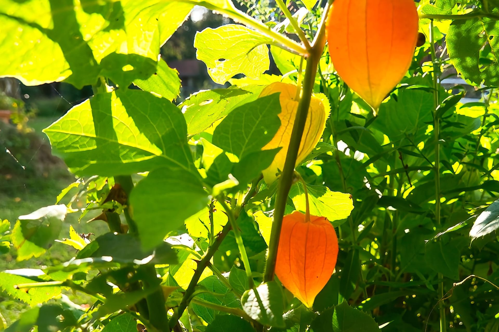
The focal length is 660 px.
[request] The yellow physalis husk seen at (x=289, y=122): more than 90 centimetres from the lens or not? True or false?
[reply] false
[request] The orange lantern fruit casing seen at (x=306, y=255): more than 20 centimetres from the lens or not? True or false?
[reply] true
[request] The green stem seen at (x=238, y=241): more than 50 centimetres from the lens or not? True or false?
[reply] false
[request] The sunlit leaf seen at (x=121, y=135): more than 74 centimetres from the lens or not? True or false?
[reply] false
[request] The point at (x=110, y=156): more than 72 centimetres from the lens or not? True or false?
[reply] false
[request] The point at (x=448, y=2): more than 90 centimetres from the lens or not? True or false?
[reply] false
